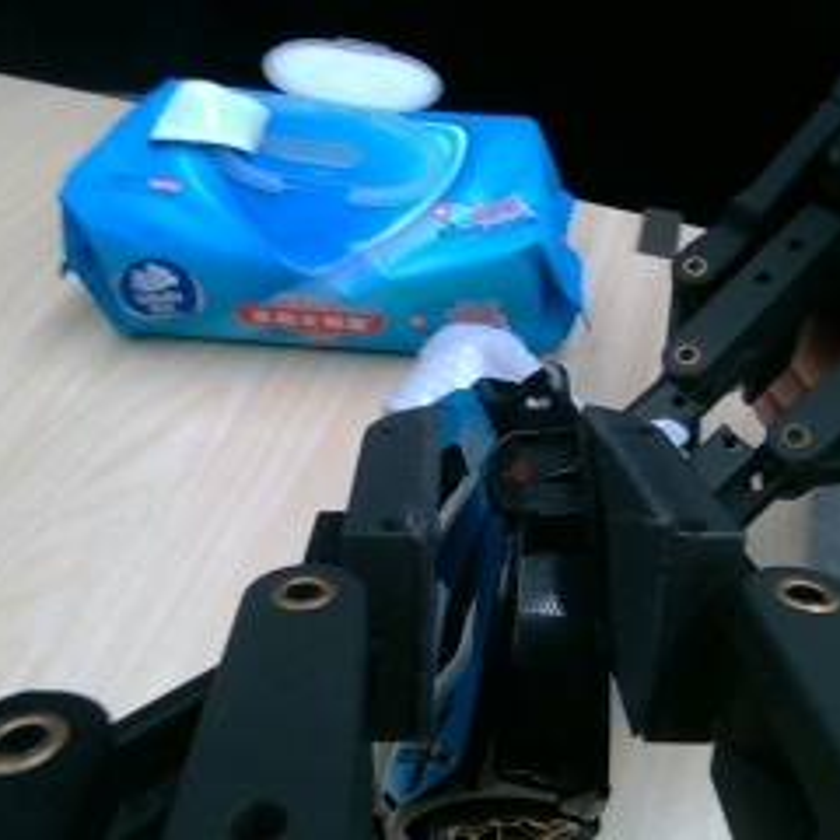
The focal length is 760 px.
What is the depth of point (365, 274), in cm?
29.6
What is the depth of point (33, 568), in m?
0.254
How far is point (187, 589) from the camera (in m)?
0.251
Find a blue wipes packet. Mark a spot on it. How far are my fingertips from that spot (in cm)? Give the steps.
Where the fingertips would meet: pixel (505, 470), depth ≈ 11.4 cm
Blue wipes packet: pixel (288, 218), depth ≈ 30.0 cm
Ahead = object depth - fingertip depth = 30.0 - 11.4 = 18.6 cm
Right of the fingertips ≈ -7.0 cm
Down from the fingertips ≈ -8.7 cm
Straight-line distance = √(ahead² + right² + down²) = √(18.6² + (-7.0)² + (-8.7)²) = 21.7 cm
